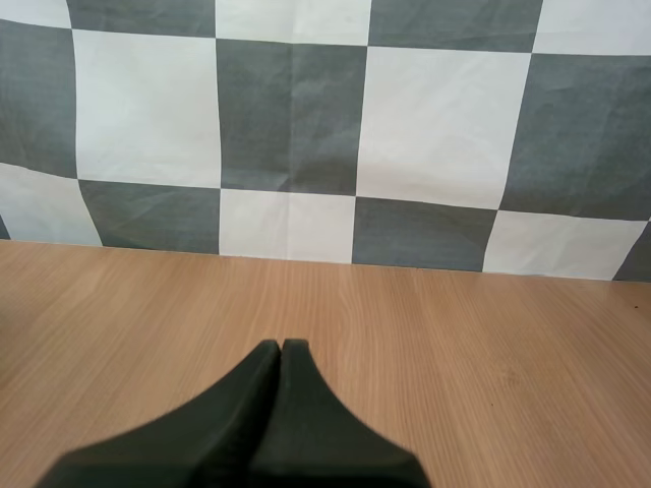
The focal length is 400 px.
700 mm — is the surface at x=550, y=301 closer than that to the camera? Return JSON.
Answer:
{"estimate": true}
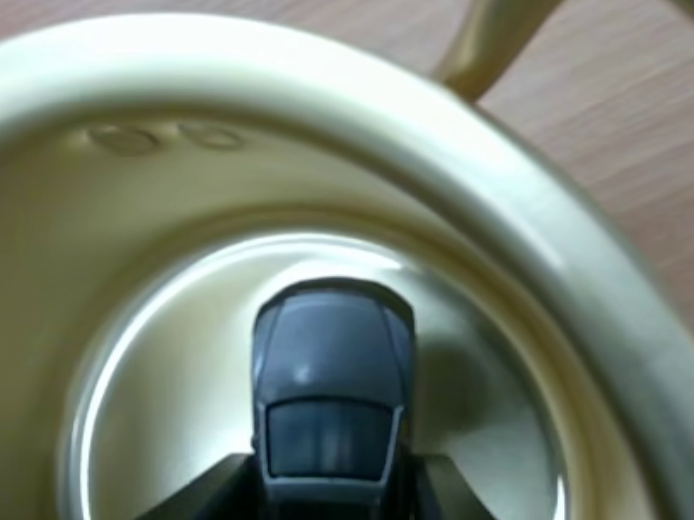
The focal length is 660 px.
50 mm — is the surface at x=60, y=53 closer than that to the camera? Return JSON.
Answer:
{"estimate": false}
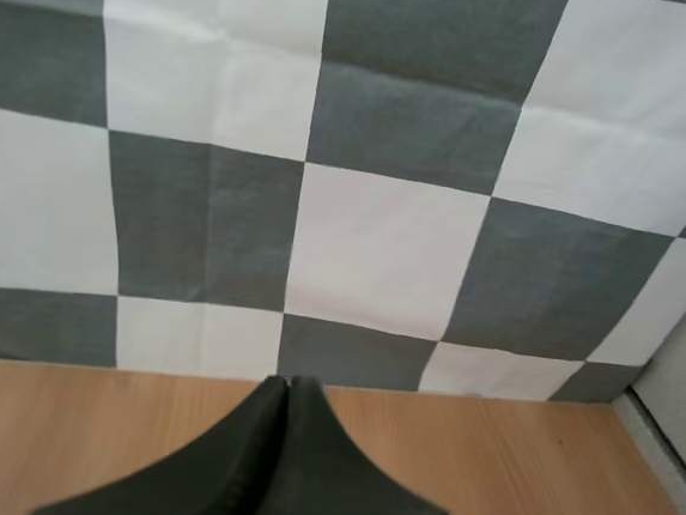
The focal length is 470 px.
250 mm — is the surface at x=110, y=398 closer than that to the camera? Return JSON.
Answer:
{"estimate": false}
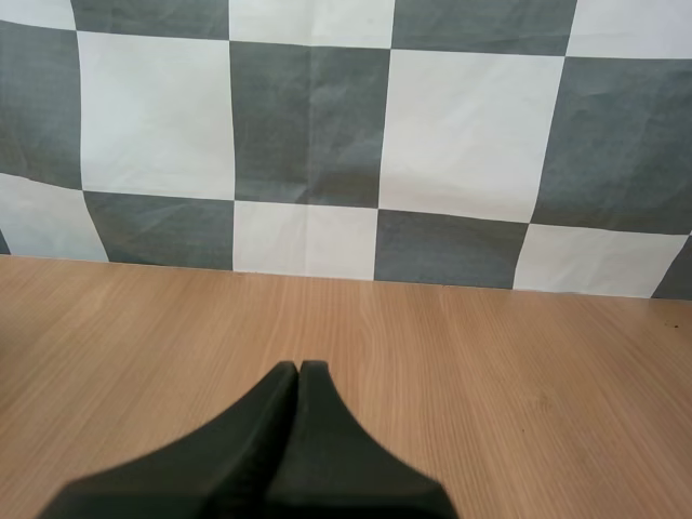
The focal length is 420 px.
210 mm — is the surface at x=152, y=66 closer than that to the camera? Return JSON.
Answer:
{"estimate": false}
